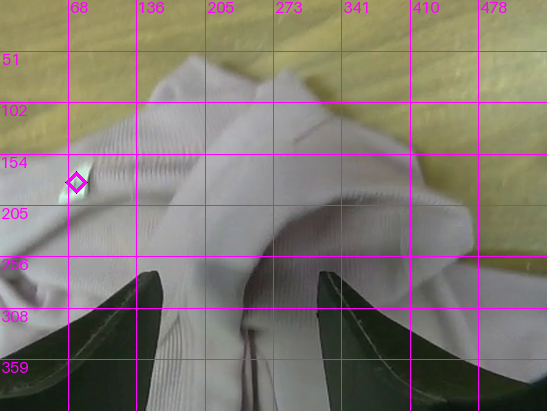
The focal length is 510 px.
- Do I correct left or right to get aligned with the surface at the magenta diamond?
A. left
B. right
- A. left
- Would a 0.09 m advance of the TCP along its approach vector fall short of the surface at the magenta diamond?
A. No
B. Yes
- A. No
